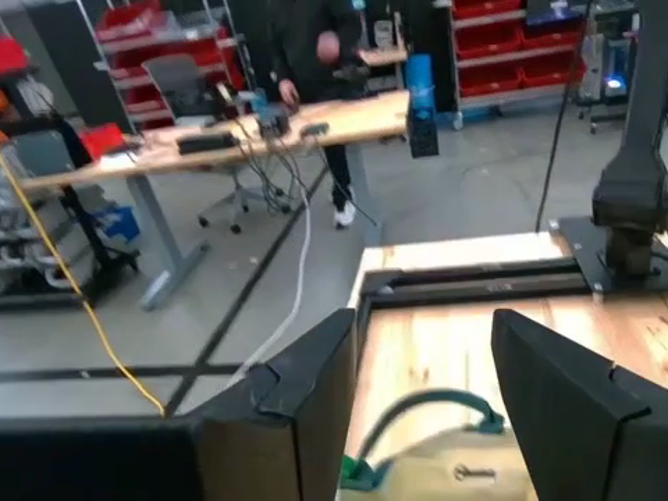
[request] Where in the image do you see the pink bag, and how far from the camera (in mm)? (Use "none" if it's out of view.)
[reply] none
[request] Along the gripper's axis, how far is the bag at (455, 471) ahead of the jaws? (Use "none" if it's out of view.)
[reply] The bag at (455, 471) lies ahead of the gripper tips, along the gripper axis, by 135 mm.
